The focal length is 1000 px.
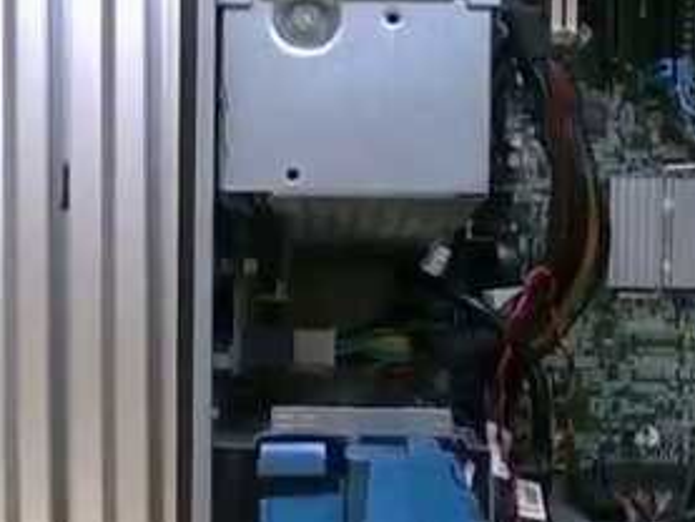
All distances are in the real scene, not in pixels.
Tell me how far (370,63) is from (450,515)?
0.392 feet

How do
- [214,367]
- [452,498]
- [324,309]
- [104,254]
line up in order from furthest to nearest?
[104,254] > [324,309] > [214,367] > [452,498]

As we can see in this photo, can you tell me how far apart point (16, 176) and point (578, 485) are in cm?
25.3

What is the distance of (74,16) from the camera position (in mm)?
410

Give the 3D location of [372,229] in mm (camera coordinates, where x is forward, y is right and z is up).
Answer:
(300, 7, 9)

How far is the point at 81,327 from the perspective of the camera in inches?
15.69

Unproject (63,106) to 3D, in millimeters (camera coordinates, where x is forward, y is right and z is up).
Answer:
(407, -113, 61)

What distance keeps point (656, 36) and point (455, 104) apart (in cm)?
18.0

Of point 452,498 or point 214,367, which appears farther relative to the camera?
point 214,367

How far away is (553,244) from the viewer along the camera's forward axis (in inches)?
12.64

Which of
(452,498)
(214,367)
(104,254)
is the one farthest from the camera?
(104,254)

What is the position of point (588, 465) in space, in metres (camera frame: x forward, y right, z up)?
(0.373, 0.092, -0.078)

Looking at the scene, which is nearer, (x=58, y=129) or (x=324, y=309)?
(x=324, y=309)

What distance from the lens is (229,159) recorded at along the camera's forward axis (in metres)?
0.235

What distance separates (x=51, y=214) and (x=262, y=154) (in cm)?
19.4

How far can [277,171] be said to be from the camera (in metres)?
0.235

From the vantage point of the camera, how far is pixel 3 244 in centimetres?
40.0

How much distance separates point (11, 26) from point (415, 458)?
11.24 inches

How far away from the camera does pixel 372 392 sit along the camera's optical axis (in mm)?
320

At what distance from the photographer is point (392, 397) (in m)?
0.324

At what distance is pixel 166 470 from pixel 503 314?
0.158m

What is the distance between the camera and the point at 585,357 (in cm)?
37.7
